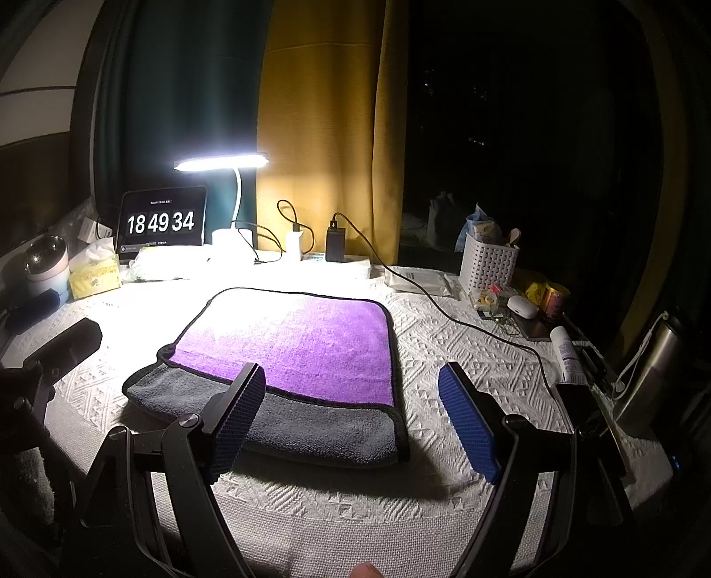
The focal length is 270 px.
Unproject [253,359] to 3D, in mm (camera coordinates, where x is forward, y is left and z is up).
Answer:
(310, 119, -83)

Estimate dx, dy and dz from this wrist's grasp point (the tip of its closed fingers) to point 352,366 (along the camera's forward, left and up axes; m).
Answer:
(0.189, 0.002, -0.053)

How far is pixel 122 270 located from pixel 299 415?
21.75 inches

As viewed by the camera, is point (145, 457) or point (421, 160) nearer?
point (145, 457)

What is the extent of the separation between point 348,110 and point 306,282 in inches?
13.83

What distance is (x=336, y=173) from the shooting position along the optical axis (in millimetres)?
524

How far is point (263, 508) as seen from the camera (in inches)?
6.13

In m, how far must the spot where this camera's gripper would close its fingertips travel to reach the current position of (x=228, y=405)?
0.066

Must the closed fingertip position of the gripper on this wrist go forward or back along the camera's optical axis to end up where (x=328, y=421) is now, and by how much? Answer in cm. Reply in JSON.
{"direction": "forward", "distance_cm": 10.7}

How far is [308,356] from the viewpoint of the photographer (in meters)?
0.327

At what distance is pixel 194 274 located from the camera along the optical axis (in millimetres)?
474

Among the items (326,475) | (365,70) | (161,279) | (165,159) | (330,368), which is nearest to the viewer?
(326,475)

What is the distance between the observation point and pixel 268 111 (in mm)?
466

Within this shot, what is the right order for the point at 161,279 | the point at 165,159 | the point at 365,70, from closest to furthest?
the point at 365,70 < the point at 161,279 < the point at 165,159

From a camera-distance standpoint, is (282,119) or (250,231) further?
(250,231)

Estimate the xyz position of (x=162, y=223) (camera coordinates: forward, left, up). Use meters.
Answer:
(0.522, 0.449, 0.160)

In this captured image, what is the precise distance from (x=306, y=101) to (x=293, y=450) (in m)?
0.567

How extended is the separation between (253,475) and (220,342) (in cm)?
19.5

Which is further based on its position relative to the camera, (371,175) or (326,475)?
(371,175)

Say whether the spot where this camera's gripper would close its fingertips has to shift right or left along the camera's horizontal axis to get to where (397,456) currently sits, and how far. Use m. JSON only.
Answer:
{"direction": "right", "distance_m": 0.035}

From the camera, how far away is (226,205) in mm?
572

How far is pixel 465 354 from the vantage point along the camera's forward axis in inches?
14.00

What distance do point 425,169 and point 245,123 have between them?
0.406 metres

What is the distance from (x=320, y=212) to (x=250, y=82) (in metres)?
0.348

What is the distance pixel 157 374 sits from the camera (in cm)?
24.3

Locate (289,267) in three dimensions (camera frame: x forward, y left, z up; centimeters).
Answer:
(55.3, 12.9, 4.8)

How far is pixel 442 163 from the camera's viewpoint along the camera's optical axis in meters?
0.525
